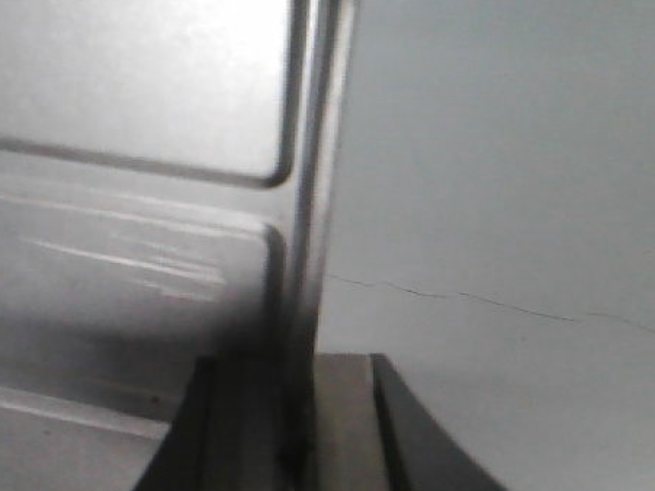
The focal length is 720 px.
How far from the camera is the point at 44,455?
0.14 m

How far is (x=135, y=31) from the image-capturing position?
0.335 ft

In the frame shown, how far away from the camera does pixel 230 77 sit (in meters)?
0.10

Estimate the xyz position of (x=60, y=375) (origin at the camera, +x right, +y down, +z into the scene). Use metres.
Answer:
(-0.048, 0.024, 0.129)

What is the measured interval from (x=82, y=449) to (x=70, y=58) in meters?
0.07

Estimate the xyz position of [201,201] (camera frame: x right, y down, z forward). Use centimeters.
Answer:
(-1.9, -0.7, 10.9)

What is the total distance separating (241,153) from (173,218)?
0.61 inches

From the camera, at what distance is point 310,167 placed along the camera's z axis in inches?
4.15

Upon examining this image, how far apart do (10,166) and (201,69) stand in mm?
35

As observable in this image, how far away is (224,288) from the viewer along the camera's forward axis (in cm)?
11.3

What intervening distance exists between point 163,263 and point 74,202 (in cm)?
1.7

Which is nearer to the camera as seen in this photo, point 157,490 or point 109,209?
point 157,490

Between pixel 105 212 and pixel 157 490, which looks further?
pixel 105 212

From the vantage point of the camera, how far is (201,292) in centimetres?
11.4

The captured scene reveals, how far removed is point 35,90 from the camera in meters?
0.10

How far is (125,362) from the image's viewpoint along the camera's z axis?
12.6 centimetres

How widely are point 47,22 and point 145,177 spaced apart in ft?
0.09

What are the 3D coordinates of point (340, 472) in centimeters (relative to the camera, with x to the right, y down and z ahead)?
(0.2, 2.8, 8.9)

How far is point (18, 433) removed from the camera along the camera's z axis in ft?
0.45

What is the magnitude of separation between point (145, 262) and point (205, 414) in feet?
0.10
